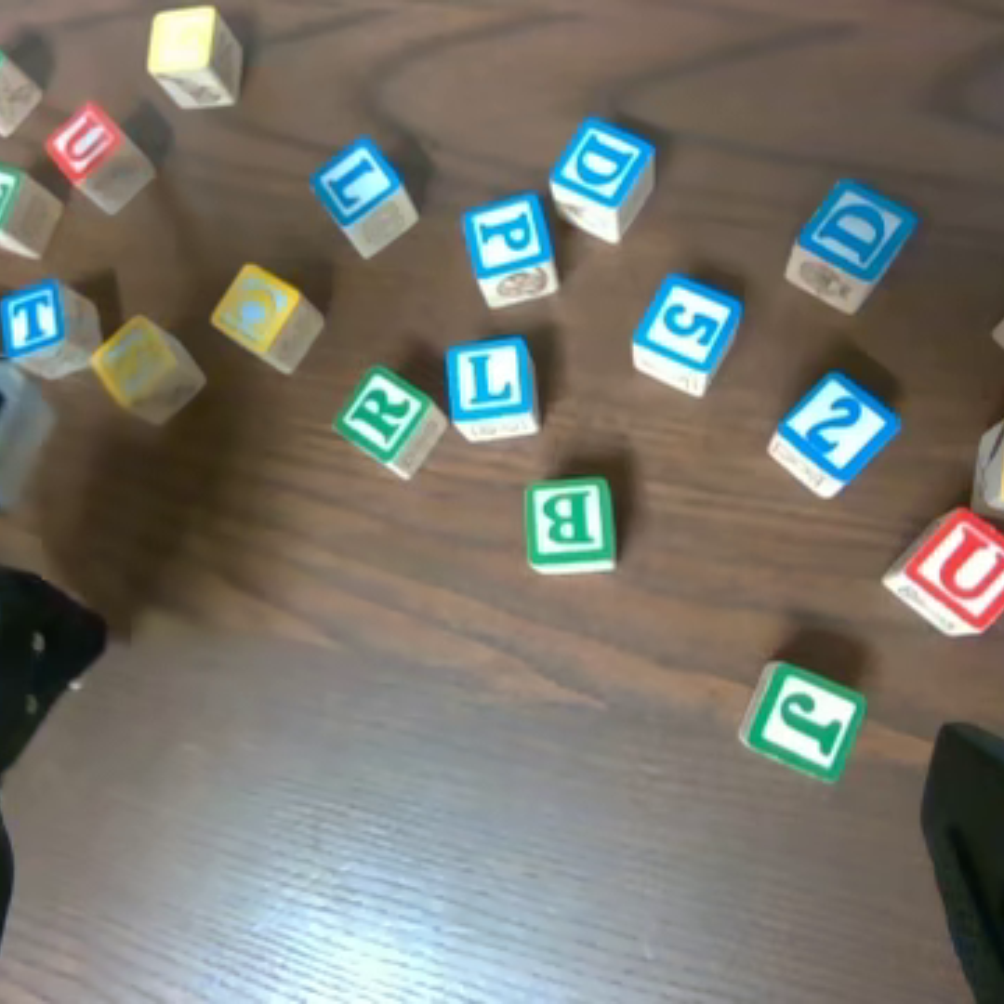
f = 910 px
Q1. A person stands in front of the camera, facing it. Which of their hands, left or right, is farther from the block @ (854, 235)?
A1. right

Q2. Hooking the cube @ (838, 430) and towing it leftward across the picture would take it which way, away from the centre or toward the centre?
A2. toward the centre

